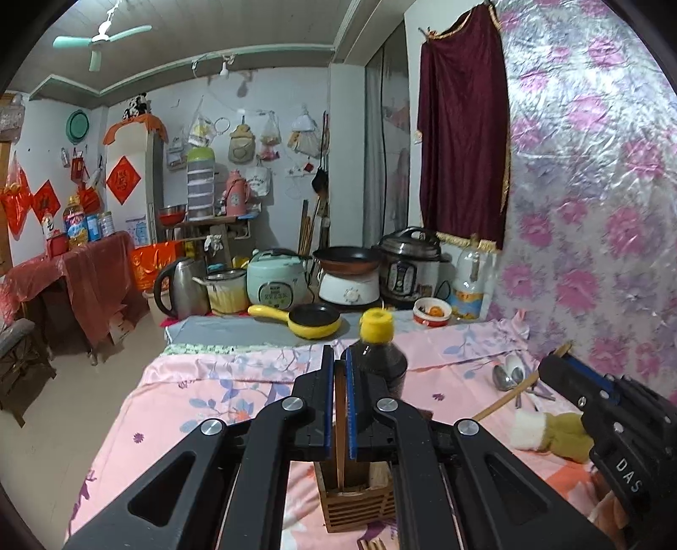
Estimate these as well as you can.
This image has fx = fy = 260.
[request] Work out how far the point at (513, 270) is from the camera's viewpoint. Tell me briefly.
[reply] That's 0.63 m.
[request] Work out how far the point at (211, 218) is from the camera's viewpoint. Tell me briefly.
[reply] That's 1.83 m.
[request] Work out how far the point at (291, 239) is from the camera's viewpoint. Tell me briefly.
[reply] That's 2.41 m.
